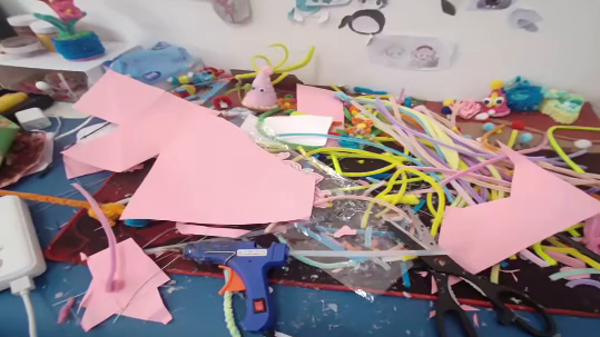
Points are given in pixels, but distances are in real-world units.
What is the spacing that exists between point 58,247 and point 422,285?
388 mm

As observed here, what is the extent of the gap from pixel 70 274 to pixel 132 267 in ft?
0.222

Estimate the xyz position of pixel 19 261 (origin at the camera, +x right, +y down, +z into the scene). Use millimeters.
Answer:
(-275, 122, 348)

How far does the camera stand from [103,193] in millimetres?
459

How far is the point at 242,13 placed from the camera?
61.6 cm

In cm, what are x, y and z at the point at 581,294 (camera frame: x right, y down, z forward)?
(26.4, 15.7, 30.8)

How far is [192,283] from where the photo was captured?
33.6 centimetres

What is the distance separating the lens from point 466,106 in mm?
585

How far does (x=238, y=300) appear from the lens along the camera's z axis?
31.8 cm

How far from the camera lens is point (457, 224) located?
1.208ft

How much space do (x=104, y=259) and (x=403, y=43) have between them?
589mm

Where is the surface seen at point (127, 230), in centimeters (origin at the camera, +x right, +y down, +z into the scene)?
(-19.6, 9.5, 40.1)

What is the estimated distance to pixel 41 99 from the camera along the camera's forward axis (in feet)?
2.300

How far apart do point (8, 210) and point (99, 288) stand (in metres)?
0.177

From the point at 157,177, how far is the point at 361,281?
0.295 meters

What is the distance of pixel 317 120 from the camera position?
1.748 feet

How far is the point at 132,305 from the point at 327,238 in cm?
20.5

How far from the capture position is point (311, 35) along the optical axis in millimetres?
623
